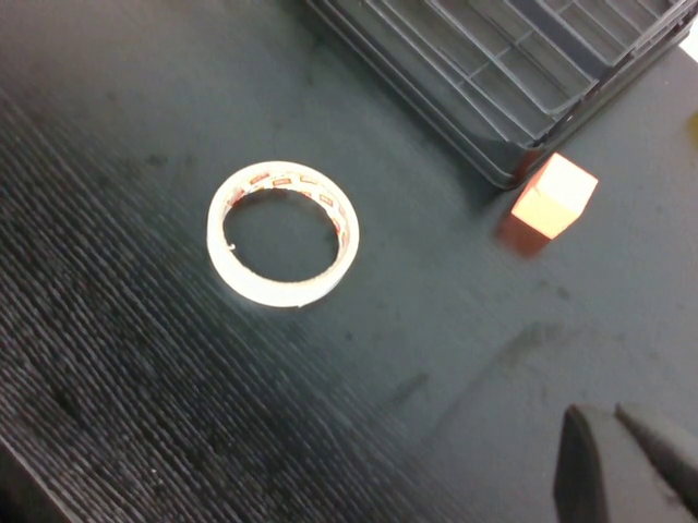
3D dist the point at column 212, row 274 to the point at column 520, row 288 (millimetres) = 210
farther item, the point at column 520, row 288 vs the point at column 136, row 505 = point at column 520, row 288
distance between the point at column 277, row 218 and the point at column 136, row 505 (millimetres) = 187
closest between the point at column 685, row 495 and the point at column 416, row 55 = point at column 685, row 495
